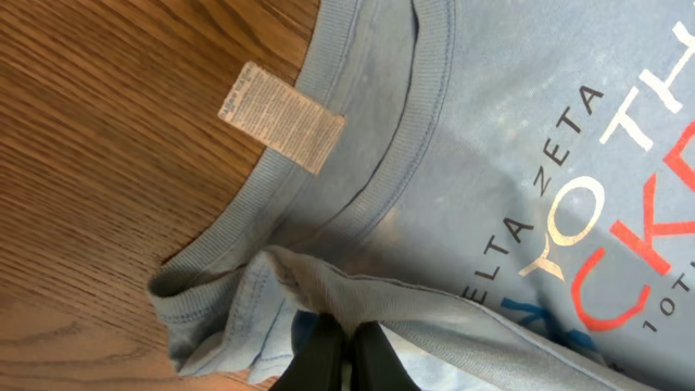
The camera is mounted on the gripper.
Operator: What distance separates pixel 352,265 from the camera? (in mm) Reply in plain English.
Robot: By my estimate, pixel 352,265 is 174 mm from the camera.
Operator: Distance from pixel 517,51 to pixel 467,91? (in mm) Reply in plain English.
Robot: A straight line from pixel 467,91 to pixel 517,51 would be 30 mm long.
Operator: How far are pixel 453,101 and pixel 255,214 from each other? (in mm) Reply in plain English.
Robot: The straight-line distance between pixel 453,101 and pixel 255,214 is 104 mm.
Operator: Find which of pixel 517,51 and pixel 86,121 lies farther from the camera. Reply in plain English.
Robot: Checking pixel 517,51 against pixel 86,121, the farther from the camera turns out to be pixel 517,51.
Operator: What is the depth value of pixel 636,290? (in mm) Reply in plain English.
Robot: Pixel 636,290 is at a depth of 214 mm.
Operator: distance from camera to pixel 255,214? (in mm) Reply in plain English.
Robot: Along the camera's viewing axis, pixel 255,214 is 160 mm out.
